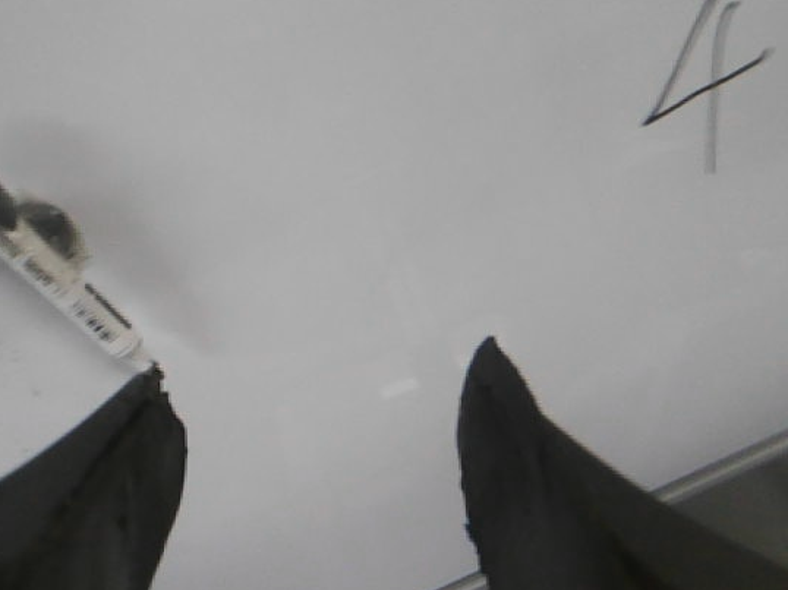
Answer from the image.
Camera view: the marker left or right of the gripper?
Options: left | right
left
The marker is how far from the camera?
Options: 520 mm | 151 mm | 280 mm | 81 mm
280 mm
